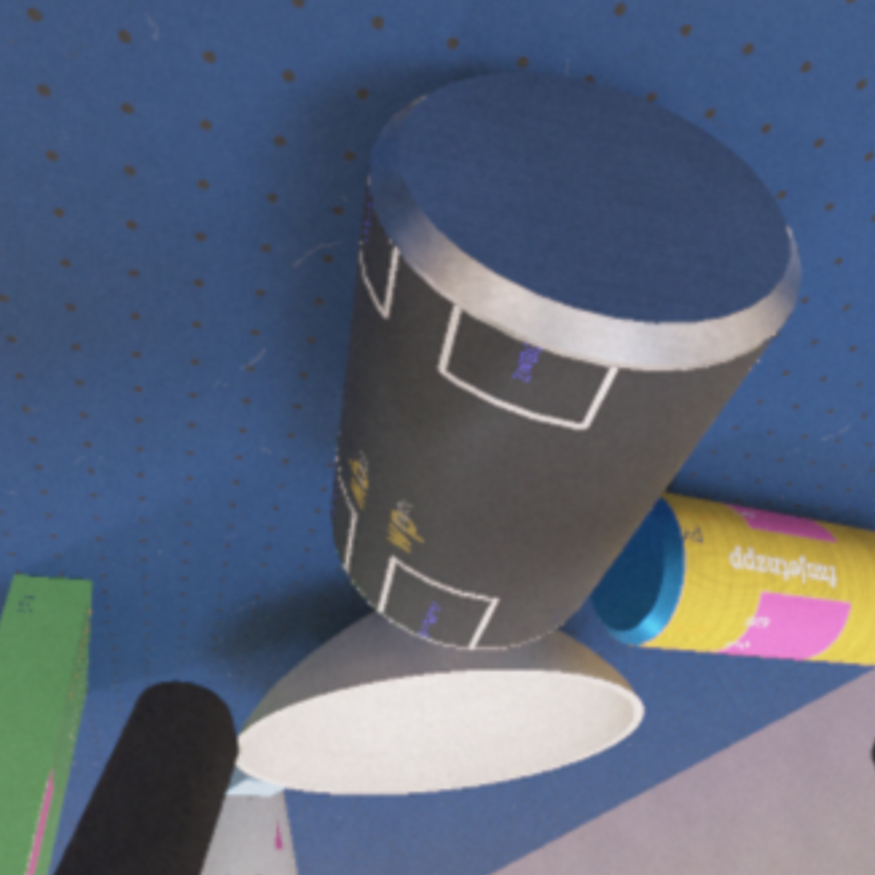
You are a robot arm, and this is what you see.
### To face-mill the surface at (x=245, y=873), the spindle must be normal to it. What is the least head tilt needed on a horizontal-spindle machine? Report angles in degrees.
12

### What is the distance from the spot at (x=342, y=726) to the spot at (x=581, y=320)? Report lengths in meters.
0.328

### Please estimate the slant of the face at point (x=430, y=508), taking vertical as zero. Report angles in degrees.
56

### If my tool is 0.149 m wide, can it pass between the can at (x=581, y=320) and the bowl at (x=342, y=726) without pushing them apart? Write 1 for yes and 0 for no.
0

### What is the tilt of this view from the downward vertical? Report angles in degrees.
54

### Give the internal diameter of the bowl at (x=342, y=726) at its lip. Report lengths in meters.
0.166

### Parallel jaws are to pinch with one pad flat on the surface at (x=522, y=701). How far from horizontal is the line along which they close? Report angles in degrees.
47

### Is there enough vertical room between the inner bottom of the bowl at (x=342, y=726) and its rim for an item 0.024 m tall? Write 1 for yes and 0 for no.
1

